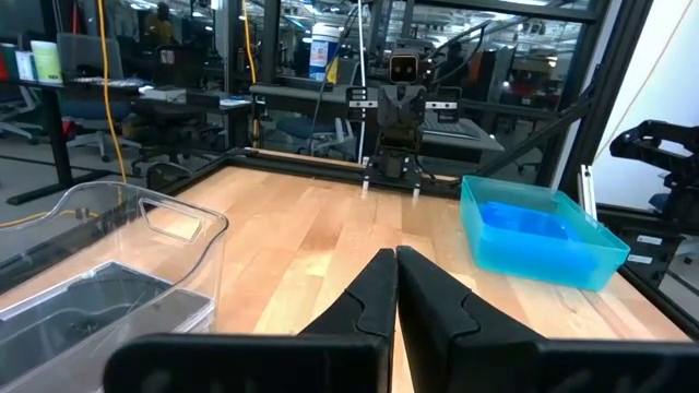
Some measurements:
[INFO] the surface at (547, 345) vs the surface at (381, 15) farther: The surface at (381, 15)
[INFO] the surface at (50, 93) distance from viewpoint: 240 cm
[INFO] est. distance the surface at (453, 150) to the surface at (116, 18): 373 cm
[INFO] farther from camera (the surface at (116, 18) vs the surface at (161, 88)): The surface at (116, 18)
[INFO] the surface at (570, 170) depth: 71 cm
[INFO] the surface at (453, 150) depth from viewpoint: 107 cm
